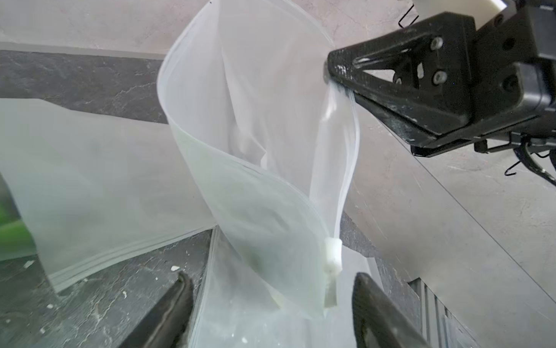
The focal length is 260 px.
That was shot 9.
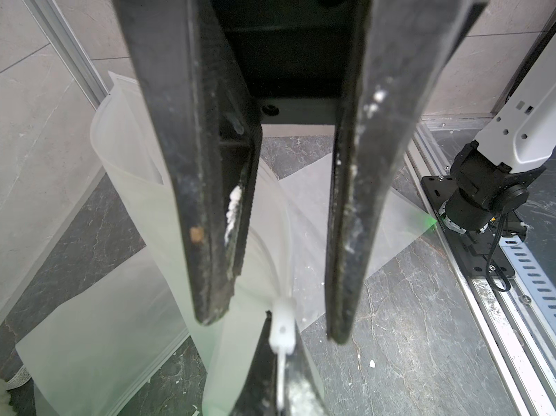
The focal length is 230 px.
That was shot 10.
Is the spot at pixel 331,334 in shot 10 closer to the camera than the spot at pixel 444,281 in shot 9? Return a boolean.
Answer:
true
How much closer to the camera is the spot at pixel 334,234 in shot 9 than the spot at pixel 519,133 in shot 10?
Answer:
13.0 cm
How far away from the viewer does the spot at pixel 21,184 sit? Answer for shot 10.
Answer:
~42.6 cm
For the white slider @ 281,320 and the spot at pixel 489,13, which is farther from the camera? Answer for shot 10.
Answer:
the spot at pixel 489,13
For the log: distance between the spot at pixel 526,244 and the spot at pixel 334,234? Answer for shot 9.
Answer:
~62.6 cm
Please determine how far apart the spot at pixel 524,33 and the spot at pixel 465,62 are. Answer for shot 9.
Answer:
~2.5 cm
